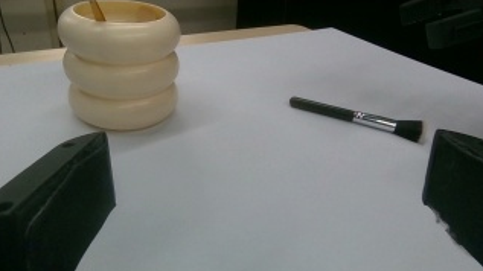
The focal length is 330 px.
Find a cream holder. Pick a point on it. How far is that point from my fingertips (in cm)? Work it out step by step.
Where the fingertips would meet: pixel (262, 143), depth ~ 11.4 cm
Cream holder: pixel (121, 60), depth ~ 26.3 cm
Ahead = object depth - fingertip depth = 26.3 - 11.4 = 14.9 cm
Right of the fingertips ~ -10.0 cm
Down from the fingertips ~ -5.7 cm
Straight-line distance = sqrt(ahead**2 + right**2 + down**2) = sqrt(14.9**2 + (-10.0)**2 + (-5.7)**2) = 18.8 cm
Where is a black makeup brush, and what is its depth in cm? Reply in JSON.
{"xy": [406, 128], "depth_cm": 35.3}
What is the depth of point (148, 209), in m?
0.232
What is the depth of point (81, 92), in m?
0.288
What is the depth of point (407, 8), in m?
0.368
